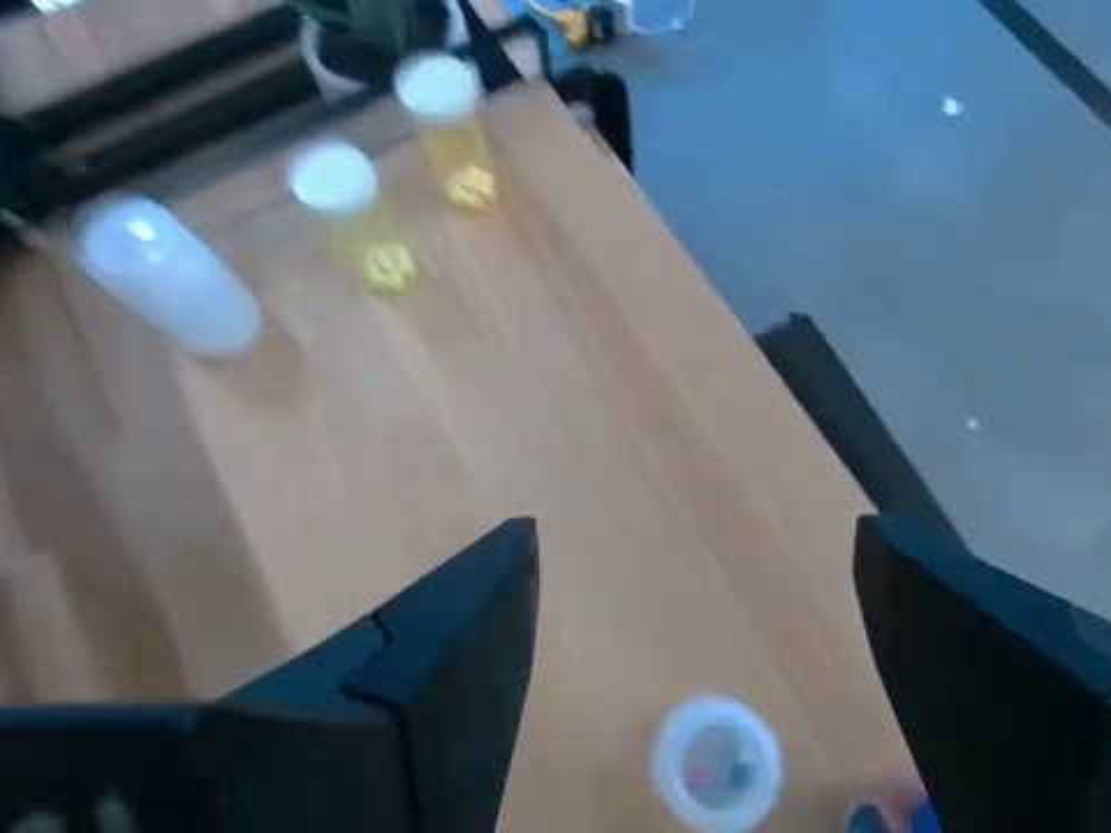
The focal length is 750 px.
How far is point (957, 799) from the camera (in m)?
0.080
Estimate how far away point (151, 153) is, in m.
0.501
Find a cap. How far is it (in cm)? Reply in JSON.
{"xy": [332, 172], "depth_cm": 24.8}
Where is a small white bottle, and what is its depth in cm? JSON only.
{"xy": [146, 257], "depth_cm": 24.4}
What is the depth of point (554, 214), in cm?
31.5
